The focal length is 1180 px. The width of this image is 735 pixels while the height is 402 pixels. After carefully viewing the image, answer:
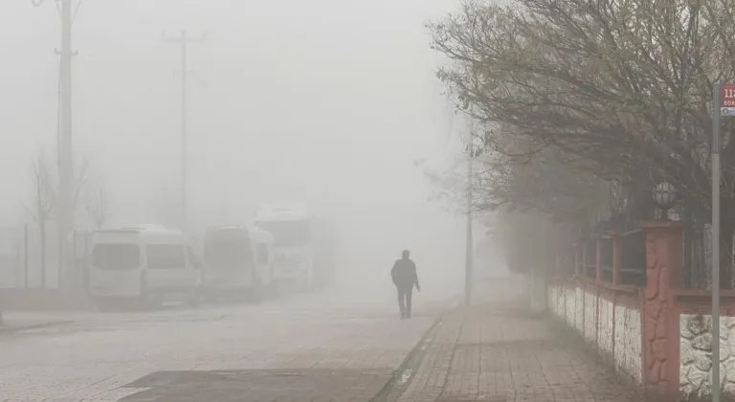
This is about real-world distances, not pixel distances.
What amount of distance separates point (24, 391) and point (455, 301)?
3162 centimetres

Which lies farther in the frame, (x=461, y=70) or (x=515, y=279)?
(x=515, y=279)

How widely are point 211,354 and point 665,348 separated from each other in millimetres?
8788

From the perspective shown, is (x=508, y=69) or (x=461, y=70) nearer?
(x=508, y=69)

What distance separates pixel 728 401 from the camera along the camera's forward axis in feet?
35.8

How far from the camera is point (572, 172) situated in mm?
18938

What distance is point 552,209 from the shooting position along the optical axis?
2142 centimetres

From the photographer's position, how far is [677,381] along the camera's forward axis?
11.3m

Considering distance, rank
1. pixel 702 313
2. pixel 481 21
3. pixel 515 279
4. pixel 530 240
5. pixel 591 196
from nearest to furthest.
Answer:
pixel 702 313 → pixel 481 21 → pixel 591 196 → pixel 530 240 → pixel 515 279

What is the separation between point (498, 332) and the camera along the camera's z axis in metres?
23.5

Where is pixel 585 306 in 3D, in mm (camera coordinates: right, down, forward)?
(3468, 1685, 18781)

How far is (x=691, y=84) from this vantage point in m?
12.4

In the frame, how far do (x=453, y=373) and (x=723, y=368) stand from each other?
4.58m

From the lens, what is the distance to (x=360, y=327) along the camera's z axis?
25188 millimetres

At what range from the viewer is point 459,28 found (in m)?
14.0

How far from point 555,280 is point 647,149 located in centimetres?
1412

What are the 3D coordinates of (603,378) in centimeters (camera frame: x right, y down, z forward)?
(282, 212, 1409)

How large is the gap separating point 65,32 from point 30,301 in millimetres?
9785

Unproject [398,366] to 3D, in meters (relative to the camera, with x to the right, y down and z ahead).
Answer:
(0.42, 2.22, 15.84)

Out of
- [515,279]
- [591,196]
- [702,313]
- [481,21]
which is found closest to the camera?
[702,313]

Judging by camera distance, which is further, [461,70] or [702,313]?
[461,70]

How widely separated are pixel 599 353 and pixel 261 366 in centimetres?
465

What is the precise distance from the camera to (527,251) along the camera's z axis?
3234 centimetres
